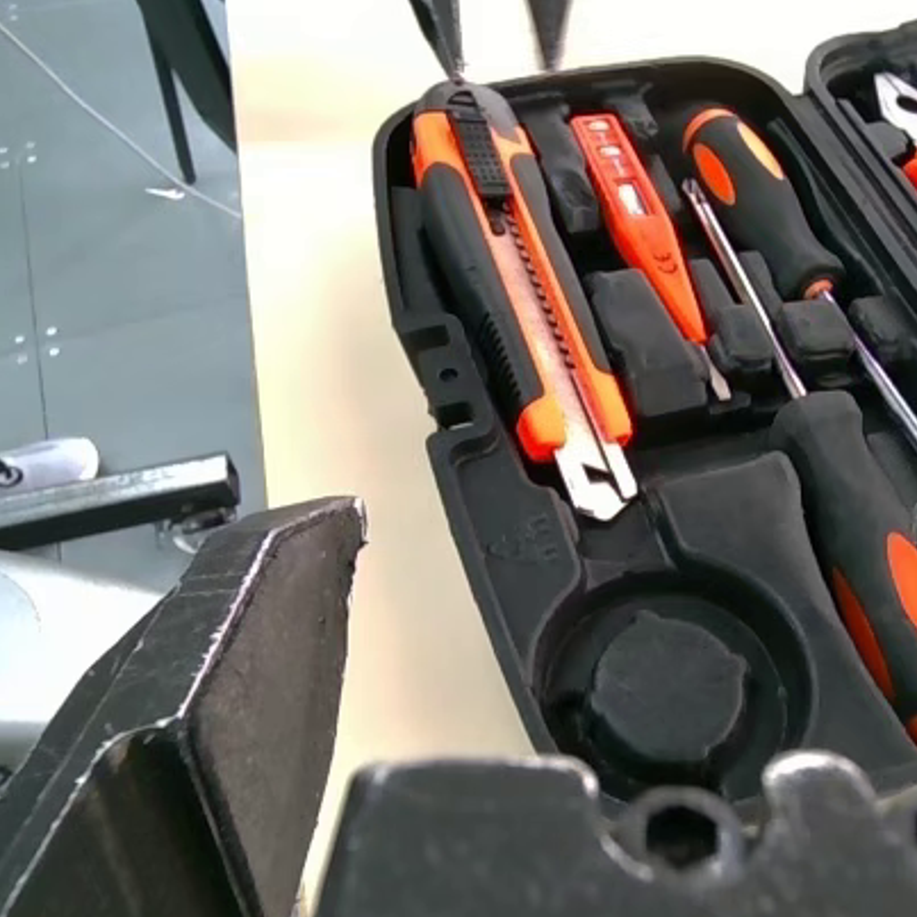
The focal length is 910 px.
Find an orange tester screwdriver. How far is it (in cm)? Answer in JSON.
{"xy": [640, 221], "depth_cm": 26.9}
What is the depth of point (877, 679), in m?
0.194
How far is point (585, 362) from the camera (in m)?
0.234
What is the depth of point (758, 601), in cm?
19.9
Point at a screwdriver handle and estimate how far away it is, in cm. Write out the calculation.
Pixel: (752, 192)
Opposite edges: (726, 224), (789, 185)
Apparent size = √((789 - 726)² + (224 - 185)²) = 74 px
Actual size ≈ 2.2 cm
Distance = focal length × actual size / apparent size = 910 × 2.2 / 74 = 27.1 cm
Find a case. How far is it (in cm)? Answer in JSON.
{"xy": [674, 647], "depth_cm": 19.7}
